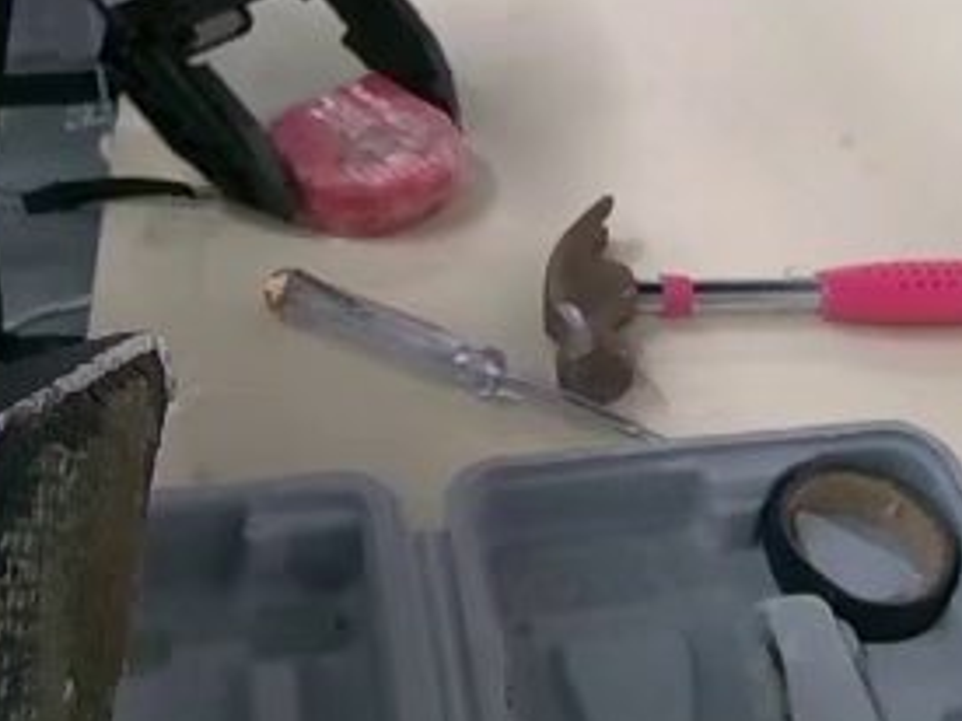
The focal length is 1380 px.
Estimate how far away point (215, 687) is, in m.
0.268
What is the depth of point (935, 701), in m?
0.279
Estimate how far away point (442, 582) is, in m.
0.281
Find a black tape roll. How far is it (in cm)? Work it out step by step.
Position in the image: (837, 488)
Endpoints: (770, 490), (950, 599)
Apparent size = √((950 - 770)² + (599 - 490)²) = 210 px
Physical size ≈ 4.4 cm
Distance from the camera = focal length × physical size / apparent size = 1380 × 4.4 / 210 = 28.9 cm
